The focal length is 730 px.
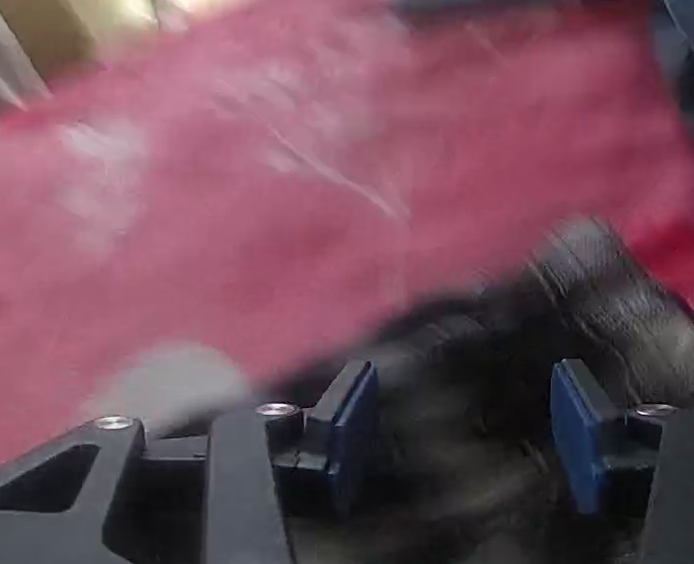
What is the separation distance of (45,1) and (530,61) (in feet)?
5.362

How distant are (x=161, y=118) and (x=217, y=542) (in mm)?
448

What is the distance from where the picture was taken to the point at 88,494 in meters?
0.075

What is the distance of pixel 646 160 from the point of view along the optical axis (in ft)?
0.941

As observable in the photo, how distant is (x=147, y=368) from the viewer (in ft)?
1.118

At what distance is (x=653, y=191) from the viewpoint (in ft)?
0.903

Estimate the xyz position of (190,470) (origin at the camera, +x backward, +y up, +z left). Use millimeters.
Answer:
(-87, -23, 20)

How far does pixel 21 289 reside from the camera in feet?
1.412

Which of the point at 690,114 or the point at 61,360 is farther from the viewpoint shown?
the point at 61,360

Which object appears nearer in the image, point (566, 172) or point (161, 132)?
point (566, 172)

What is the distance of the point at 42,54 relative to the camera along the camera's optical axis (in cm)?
167.9

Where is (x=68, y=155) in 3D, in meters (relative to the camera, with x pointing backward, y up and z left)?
(-0.508, 0.087, 0.207)

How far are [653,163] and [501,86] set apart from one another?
10.1cm

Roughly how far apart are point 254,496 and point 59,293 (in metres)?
0.371

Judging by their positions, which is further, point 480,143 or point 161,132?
point 161,132

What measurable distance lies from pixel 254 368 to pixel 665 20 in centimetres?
24.1

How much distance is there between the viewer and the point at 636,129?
0.981ft

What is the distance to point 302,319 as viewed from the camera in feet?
1.041

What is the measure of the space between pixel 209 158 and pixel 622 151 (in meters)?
0.238

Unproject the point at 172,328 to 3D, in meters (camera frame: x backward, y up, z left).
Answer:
(-0.350, -0.023, 0.085)

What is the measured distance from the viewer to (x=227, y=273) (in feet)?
1.175
